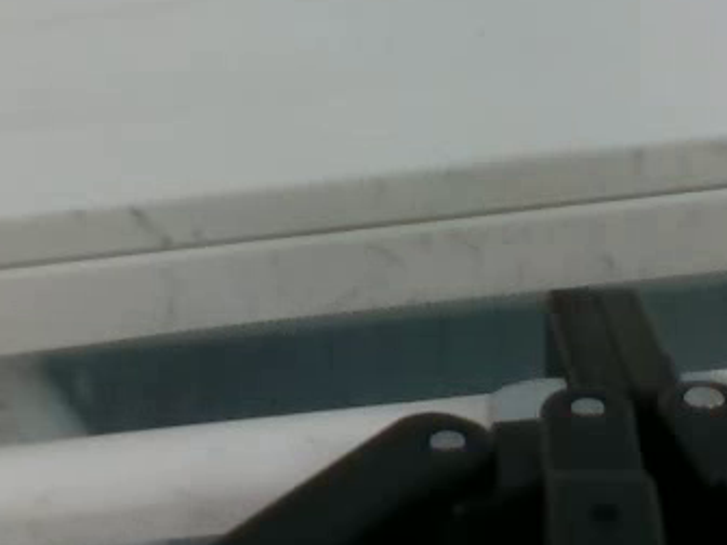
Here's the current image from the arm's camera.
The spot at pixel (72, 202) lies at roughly 0.24 meters from the camera.
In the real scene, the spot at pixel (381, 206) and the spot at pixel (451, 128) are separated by 0.02 meters, point to point.
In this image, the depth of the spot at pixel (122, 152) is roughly 0.24 meters.
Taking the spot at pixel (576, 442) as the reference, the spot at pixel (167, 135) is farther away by 0.11 meters.
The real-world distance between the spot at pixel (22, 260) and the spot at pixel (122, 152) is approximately 0.03 meters.
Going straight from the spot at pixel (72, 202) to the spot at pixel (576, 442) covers 0.13 meters.
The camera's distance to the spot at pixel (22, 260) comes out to 0.25 meters.
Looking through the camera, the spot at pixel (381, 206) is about 0.24 meters away.
